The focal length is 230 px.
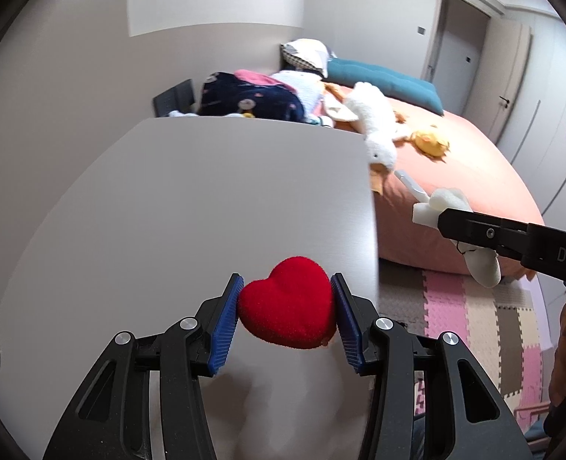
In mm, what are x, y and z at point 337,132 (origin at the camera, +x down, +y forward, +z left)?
(-175, 375, -97)

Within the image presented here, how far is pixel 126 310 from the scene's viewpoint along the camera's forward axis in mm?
163

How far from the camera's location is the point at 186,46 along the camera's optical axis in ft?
1.48

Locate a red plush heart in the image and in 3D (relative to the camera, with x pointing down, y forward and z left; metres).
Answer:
(287,308), at (0.033, 0.093, -0.002)

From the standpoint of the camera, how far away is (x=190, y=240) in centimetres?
21.7

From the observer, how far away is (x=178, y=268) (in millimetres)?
196

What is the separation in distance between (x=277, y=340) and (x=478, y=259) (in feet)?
0.39

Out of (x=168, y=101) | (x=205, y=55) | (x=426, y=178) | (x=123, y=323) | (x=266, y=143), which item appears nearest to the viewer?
(x=123, y=323)

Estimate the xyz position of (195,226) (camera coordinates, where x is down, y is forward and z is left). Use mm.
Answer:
(-3, 228, 92)

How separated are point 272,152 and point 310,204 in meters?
0.12

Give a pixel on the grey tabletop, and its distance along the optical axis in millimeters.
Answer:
[198, 201], 253 millimeters

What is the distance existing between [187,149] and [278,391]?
13.56 inches

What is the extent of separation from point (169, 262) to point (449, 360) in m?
0.22

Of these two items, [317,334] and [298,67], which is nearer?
[317,334]

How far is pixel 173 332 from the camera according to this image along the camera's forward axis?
0.226 ft

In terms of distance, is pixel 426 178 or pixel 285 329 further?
pixel 426 178

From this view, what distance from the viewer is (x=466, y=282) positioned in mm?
967

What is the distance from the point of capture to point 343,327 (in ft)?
0.28

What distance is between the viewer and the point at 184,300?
176mm
